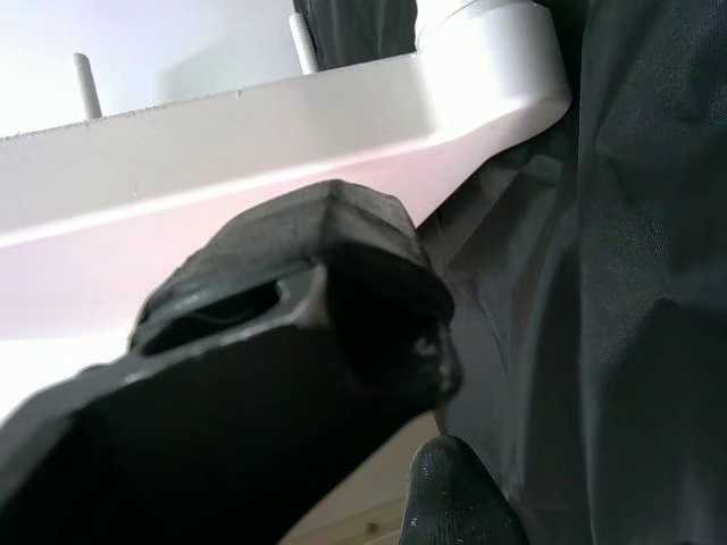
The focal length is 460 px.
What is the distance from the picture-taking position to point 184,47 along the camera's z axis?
523 millimetres

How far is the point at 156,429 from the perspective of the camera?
0.181 feet

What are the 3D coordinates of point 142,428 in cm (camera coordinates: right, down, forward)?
(-2.7, 1.9, 5.4)

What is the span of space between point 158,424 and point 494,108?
125mm

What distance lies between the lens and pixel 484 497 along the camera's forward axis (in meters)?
0.090

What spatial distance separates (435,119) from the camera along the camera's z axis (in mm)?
153

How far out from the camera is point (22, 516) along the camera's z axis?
0.041 metres

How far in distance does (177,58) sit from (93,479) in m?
0.574

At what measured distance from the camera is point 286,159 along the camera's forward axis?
0.498 ft

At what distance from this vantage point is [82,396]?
5.2 centimetres

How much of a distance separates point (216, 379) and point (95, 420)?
0.014 m

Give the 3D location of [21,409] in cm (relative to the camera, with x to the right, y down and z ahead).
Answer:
(-4.0, 1.6, 5.3)

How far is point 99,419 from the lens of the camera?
0.170 feet

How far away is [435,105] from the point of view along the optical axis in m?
0.153

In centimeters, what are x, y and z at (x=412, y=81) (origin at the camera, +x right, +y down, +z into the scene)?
(1.5, -6.3, 15.3)
